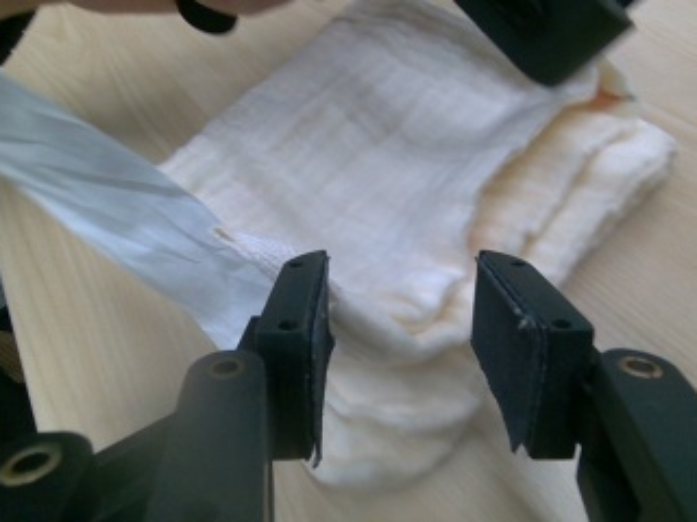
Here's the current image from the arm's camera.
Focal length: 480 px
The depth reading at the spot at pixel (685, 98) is 6.3 in.
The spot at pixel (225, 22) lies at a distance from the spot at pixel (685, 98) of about 6.8 in.
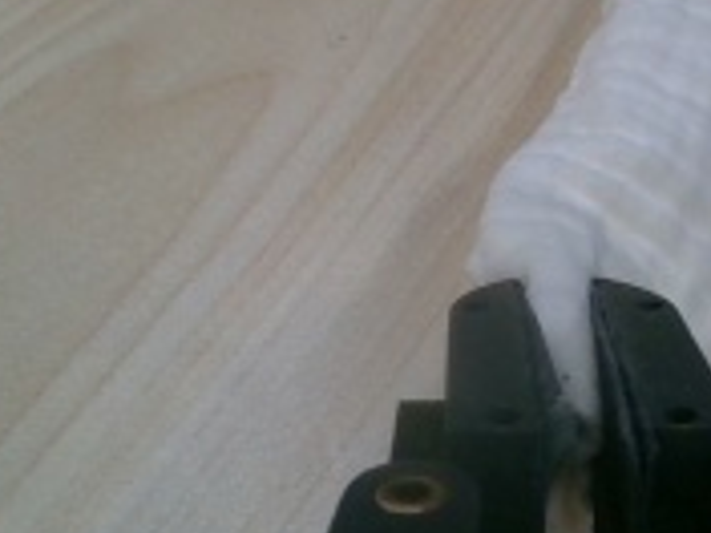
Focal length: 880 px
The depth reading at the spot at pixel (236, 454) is 4.7 in.
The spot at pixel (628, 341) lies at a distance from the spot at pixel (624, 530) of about 0.8 in.
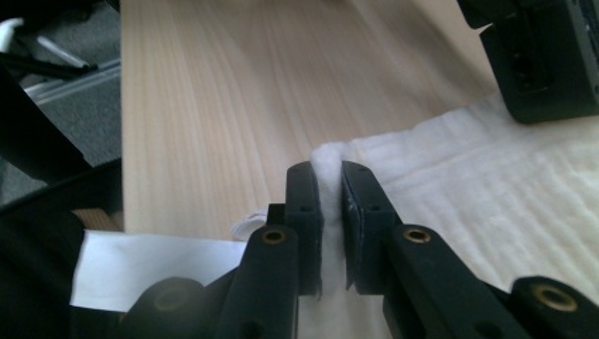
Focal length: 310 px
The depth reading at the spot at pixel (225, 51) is 6.7 in.
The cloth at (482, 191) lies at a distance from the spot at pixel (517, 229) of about 0.7 in.
